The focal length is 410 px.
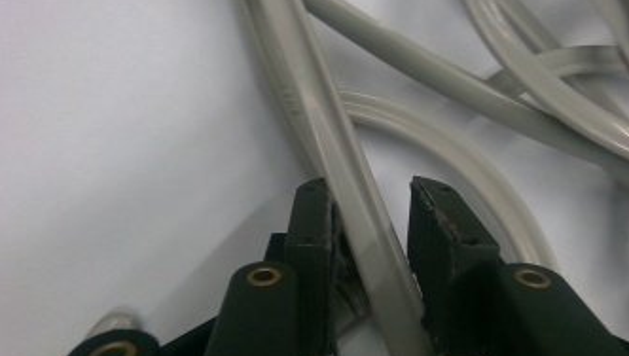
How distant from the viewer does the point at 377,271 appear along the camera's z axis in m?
0.090

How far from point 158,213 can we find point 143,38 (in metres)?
0.068

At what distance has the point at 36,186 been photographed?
0.133 m

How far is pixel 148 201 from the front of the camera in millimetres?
131

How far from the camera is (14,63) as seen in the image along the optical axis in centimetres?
15.1

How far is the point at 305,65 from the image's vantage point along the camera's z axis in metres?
0.099

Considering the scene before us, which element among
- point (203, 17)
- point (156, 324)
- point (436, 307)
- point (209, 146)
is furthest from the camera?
point (203, 17)

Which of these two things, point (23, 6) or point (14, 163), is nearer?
point (14, 163)

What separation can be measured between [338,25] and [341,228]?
6.3 cm

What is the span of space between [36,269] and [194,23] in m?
0.098

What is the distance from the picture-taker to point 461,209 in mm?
84

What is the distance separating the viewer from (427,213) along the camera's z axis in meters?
0.086

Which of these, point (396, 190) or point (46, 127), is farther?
point (46, 127)

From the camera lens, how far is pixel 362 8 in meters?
0.160

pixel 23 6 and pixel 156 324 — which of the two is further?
pixel 23 6

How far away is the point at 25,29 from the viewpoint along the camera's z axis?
0.513 feet

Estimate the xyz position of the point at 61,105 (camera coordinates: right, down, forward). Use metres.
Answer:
(-0.086, -0.025, 0.144)

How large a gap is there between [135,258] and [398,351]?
0.082 m

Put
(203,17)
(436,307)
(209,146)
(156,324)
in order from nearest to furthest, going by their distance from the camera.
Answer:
(436,307), (156,324), (209,146), (203,17)

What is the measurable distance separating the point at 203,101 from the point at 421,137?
76 mm

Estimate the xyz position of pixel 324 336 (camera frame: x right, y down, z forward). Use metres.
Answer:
(0.002, 0.029, 0.076)

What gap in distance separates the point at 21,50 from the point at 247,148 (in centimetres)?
9.1

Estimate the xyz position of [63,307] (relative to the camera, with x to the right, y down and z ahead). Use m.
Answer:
(-0.071, 0.037, 0.119)
